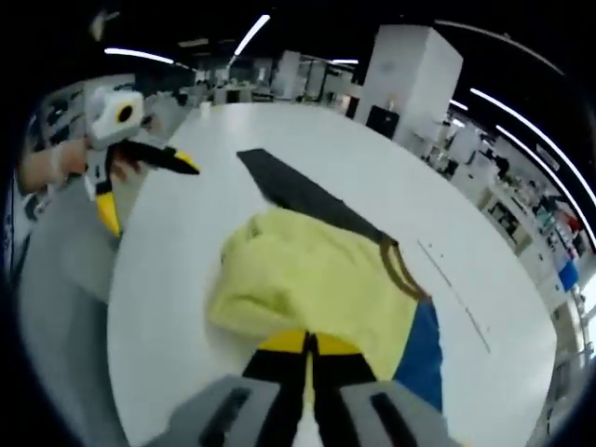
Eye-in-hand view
> Is the surface at x=354, y=80 nearer to the camera than the surface at x=153, y=273, or the other way round? Tell me briefly.
The closer one is the surface at x=153, y=273.
> does the surface at x=213, y=193 exceed 20 cm in distance from the camera
True or false?
true
> Give me the difference in range between the surface at x=150, y=268 and the surface at x=226, y=294, the first being farther. [cm] Tell me briefly.
Something like 3.6 cm.
